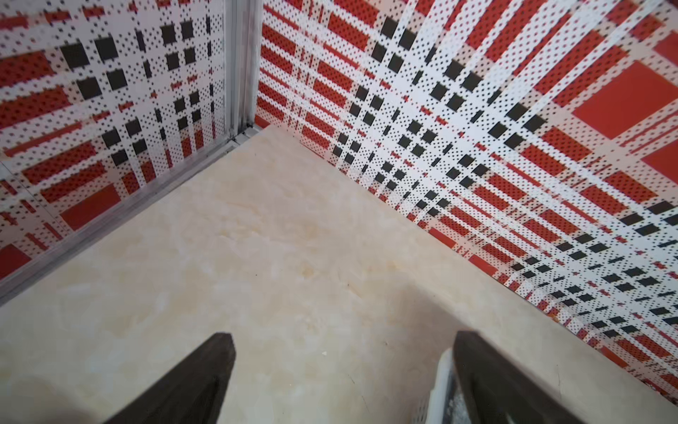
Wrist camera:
depth gap point (607, 326) vs point (243, 287) (centimeters):
19.0
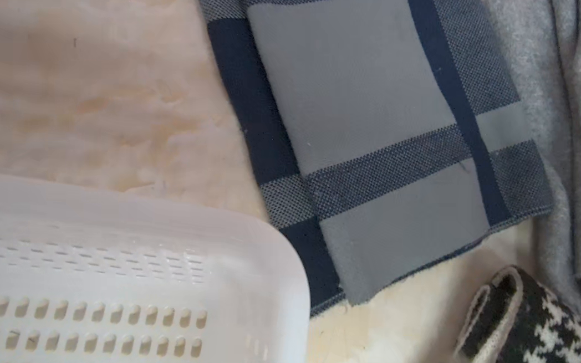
depth gap point (307, 245) vs point (87, 259) (centimeters):
4.6
